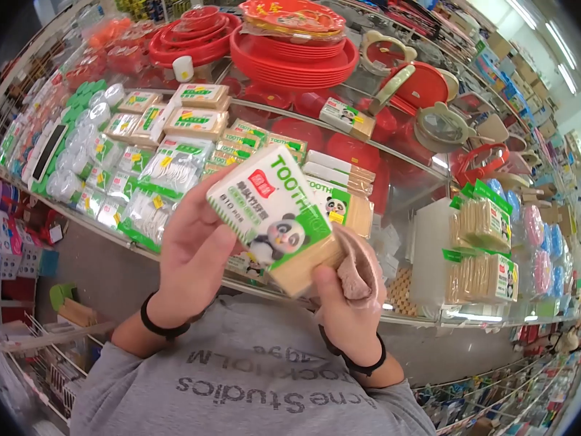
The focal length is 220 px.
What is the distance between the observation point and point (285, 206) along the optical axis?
0.16 m

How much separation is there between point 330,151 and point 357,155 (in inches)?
3.84

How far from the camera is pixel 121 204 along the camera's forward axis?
0.35 metres

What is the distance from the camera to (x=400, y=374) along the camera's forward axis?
0.30 meters

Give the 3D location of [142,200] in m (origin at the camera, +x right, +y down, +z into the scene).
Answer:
(-0.277, -0.035, 0.354)

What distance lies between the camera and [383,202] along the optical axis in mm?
778

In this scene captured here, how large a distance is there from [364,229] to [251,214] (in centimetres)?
23.1

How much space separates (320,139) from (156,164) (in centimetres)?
56.7

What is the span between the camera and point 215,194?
149 mm

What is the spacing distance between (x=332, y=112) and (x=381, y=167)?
37.6 cm

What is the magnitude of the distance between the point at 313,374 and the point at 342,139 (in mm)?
701

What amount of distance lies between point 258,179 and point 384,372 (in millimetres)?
365

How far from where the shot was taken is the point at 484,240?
0.27 metres

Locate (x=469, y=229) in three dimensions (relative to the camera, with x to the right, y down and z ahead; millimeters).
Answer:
(303, 17, 291)

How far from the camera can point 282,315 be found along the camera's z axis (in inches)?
14.88

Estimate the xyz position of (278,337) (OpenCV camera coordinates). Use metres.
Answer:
(-0.020, 0.193, 0.325)

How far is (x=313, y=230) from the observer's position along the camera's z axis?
0.585 ft

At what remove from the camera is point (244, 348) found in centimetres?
27.7
